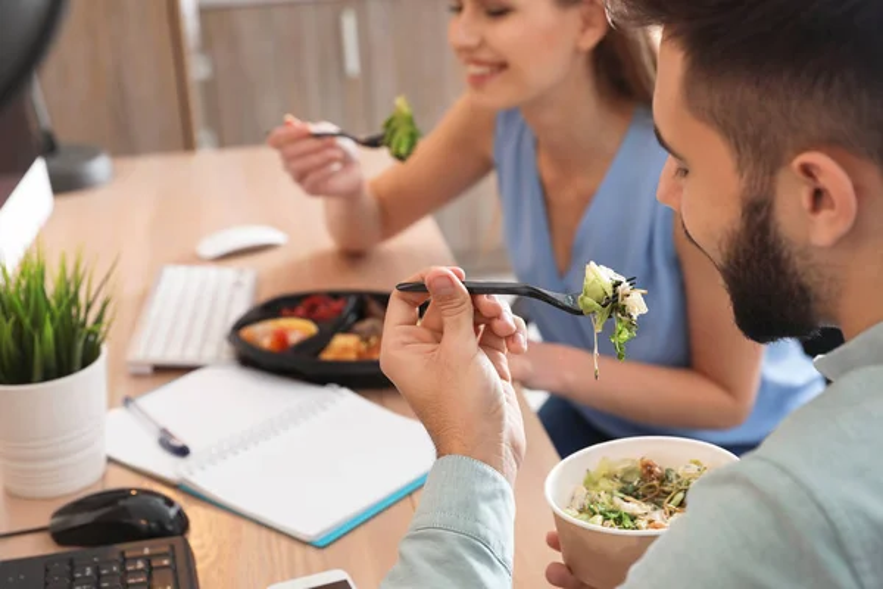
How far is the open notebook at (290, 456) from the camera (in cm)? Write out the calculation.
Edges: (150, 392), (402, 498)
Physical span ≈ 29.5 cm
Span in the image = √((402 − 150)² + (498 − 392)²) = 273 px
Focal length ≈ 1090 px
Distance from the camera = focal length × physical span ÷ span in the image = 1090 × 29.5 ÷ 273 = 117.8 cm
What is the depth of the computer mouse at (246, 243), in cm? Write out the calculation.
Edges: (195, 251), (284, 232)
Physical span ≈ 14.6 cm
Span in the image = √((284 − 195)² + (251 − 232)²) = 91 px
Distance from the camera = focal length × physical span ÷ span in the image = 1090 × 14.6 ÷ 91 = 174.9 cm
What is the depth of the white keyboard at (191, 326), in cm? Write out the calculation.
Edges: (129, 370), (254, 271)
Physical span ≈ 22.0 cm
Span in the image = √((254 − 129)² + (370 − 271)²) = 159 px
Distance from the camera = focal length × physical span ÷ span in the image = 1090 × 22.0 ÷ 159 = 150.8 cm
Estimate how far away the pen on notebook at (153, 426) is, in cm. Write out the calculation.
Edges: (122, 400), (187, 457)
Physical span ≈ 9.3 cm
Span in the image = √((187 − 122)² + (457 − 400)²) = 86 px
Distance from the camera = focal length × physical span ÷ span in the image = 1090 × 9.3 ÷ 86 = 117.9 cm
